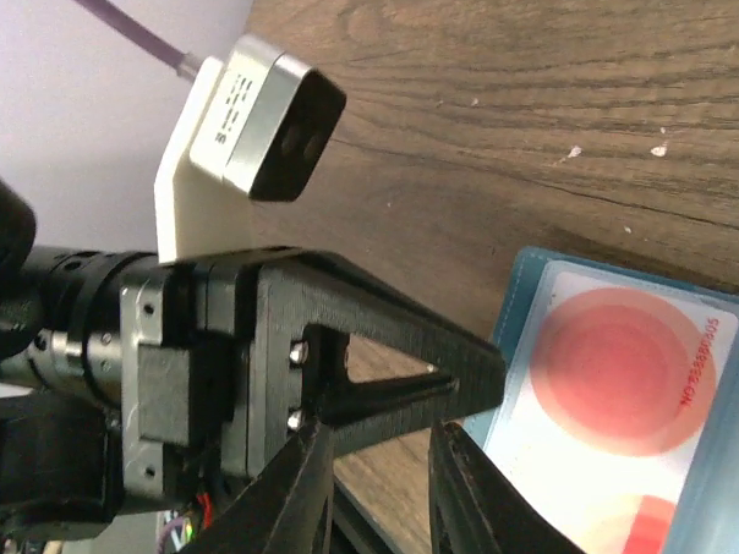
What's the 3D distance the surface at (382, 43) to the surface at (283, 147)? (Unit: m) 0.220
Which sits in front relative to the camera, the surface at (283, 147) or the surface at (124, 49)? surface at (283, 147)
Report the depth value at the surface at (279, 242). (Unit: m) 0.368
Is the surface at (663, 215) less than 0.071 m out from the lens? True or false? false
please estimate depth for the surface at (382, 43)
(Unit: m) 0.320
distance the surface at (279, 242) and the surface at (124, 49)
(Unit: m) 0.338
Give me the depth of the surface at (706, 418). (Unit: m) 0.134
